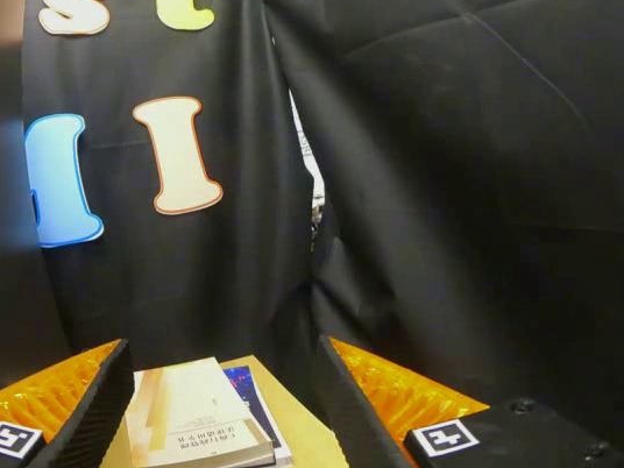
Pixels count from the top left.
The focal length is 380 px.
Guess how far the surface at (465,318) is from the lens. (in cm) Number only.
62.0
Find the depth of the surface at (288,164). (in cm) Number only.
93.3
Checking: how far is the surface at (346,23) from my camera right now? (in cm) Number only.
65.8
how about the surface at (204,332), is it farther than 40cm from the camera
Yes.
